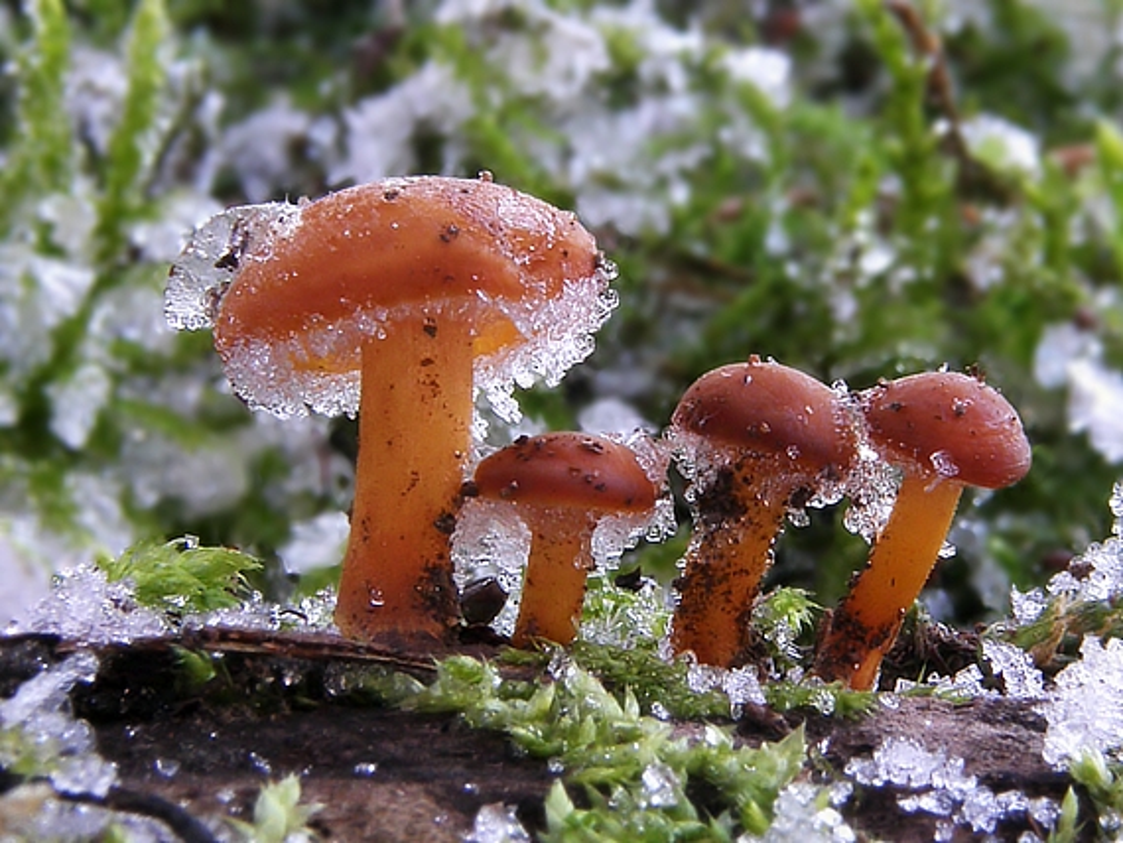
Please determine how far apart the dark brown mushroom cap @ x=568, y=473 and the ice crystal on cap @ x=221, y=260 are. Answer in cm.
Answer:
3.3 centimeters.
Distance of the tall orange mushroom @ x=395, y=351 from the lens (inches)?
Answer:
5.6 inches.
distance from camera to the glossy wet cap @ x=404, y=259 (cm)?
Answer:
13.1 centimeters.
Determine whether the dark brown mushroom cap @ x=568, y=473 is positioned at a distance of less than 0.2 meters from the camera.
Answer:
Yes.
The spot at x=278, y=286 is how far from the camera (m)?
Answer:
0.134 meters.
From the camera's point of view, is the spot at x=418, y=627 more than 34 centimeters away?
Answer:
No.
